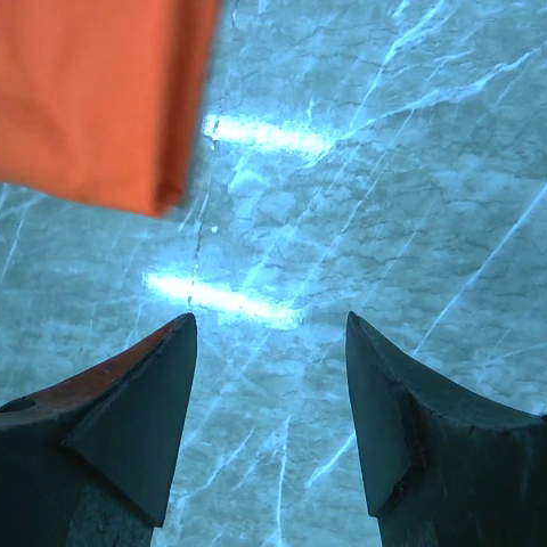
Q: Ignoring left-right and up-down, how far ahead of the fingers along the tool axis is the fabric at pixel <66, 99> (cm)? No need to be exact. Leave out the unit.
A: 16
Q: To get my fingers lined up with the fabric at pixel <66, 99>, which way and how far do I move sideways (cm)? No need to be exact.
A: left by 12
